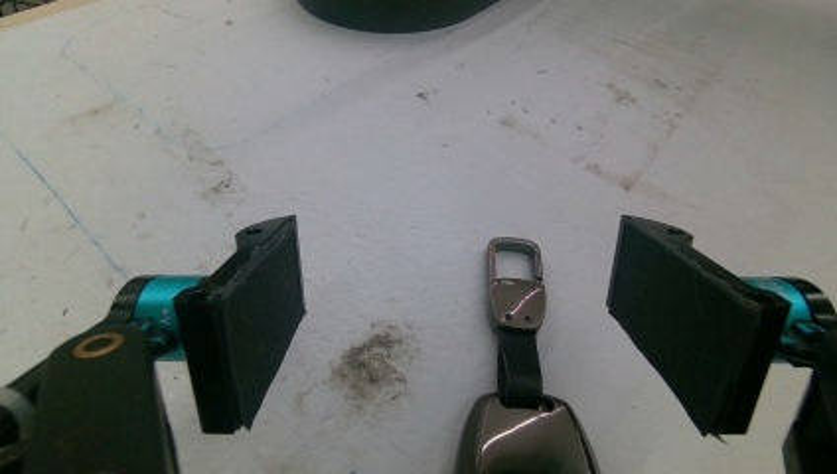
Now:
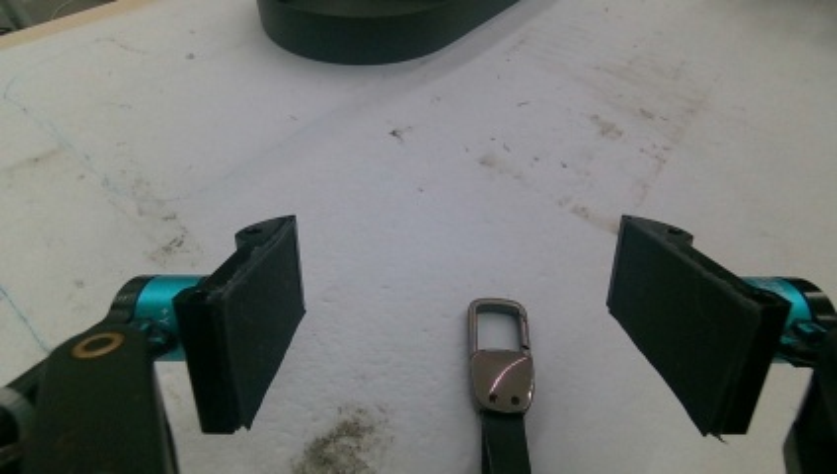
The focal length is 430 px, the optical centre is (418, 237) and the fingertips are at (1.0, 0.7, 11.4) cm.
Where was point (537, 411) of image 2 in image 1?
[549, 333]
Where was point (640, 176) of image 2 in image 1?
[652, 139]
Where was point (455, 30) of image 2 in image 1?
[479, 2]
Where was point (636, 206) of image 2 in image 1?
[646, 165]
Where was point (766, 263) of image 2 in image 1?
[767, 219]
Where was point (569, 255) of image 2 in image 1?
[581, 205]
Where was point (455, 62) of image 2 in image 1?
[478, 32]
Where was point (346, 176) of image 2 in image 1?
[376, 132]
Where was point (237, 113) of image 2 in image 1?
[275, 74]
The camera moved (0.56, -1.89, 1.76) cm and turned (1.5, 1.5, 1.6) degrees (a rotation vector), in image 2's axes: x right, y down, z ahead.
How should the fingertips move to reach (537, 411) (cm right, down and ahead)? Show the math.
Match in image 1: (549, 333)
Lens distortion: small
Corrected for the turn = (549, 333) rotated by (-1.5, -1.5, -1.6) degrees = (540, 341)
Parallax in y = 341 - 411 = -70 px
Pixels from centre = 341 - 237 = 104 px
Depth = (focal length * move down - pixels from centre * move ahead) / parallax = (430 * (-1.89) - 104 * 1.76) / (-70) = (-812.7 - 183.04) / (-70) = -995.74 / (-70) = 14.2 cm
Right of the camera = (x - centre x) * depth / focal length = (537 - 418) * 14.2 / 430 = 3.9 cm
Down from the camera = (y - centre y) * depth / focal length = (411 - 237) * 14.2 / 430 = 5.7 cm
From the fingertips = (right, down, depth) - fingertips = (3.9, 5.7, 14.2) - (1.0, 0.7, 11.4) = (2.9, 5.0, 2.8) cm
Between the fingers? no
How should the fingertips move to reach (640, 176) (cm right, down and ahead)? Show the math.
Match in image 1: (652, 139)
Lens distortion: small
Corrected for the turn = (652, 139) rotated by (-1.5, -1.5, -1.6) degrees = (634, 146)
Parallax in y = 146 - 176 = -30 px
Pixels from centre = 146 - 237 = -91 px
Depth = (focal length * move down - pixels from centre * move ahead) / parallax = (430 * (-1.89) - (-91) * 1.76) / (-30) = (-812.7 - (-160.16)) / (-30) = -652.54 / (-30) = 21.8 cm
Right of the camera = (x - centre x) * depth / focal length = (640 - 418) * 21.8 / 430 = 11.3 cm
Down from the camera = (y - centre y) * depth / focal length = (176 - 237) * 21.8 / 430 = -3.1 cm
From the fingertips = (right, down, depth) - fingertips = (11.3, -3.1, 21.8) - (1.0, 0.7, 11.4) = (10.3, -3.8, 10.4) cm
Between the fingers? no
